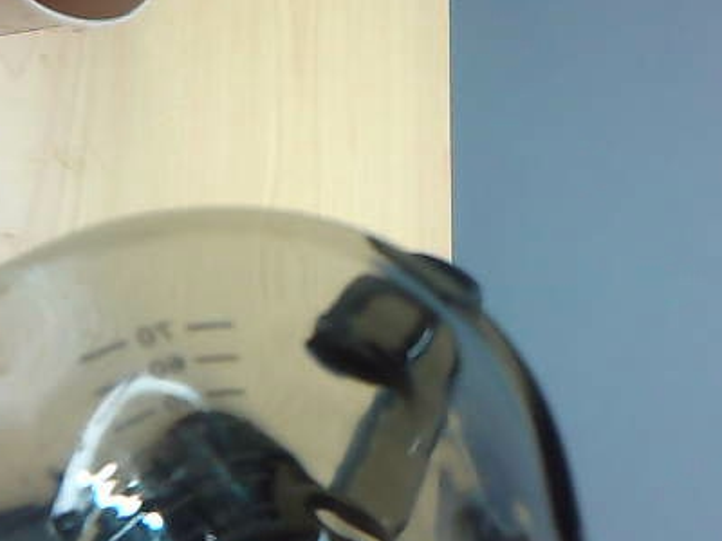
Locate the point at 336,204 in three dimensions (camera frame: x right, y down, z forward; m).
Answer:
(-0.016, -0.042, 0.521)

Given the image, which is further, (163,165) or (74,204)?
(163,165)

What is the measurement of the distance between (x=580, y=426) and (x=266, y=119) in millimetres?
314

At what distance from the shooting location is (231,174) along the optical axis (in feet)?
1.445

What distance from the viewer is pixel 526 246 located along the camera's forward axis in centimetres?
61.8

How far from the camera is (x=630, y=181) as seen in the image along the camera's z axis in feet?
1.889

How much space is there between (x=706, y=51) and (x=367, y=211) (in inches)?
9.77

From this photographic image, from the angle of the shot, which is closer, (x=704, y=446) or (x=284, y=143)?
(x=284, y=143)

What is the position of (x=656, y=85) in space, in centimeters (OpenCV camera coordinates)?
(20.2, -12.7, 56.5)

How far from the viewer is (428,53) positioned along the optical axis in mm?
624

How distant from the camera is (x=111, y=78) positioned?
1.230ft

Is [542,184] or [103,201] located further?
[542,184]

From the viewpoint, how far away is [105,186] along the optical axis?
0.372 meters

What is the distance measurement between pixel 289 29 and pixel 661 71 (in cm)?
26.1

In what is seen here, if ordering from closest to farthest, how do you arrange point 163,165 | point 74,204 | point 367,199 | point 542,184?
point 74,204
point 163,165
point 367,199
point 542,184

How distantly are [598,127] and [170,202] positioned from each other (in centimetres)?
32.9

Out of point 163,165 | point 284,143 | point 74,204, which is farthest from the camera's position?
point 284,143

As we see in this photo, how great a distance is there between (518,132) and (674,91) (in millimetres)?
113

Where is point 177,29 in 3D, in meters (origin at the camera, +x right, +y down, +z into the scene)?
(-0.094, -0.123, 0.410)

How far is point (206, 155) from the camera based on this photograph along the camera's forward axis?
425mm

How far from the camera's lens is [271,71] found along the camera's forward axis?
0.469m

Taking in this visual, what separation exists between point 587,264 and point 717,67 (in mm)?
156

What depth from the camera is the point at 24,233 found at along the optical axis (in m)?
0.338
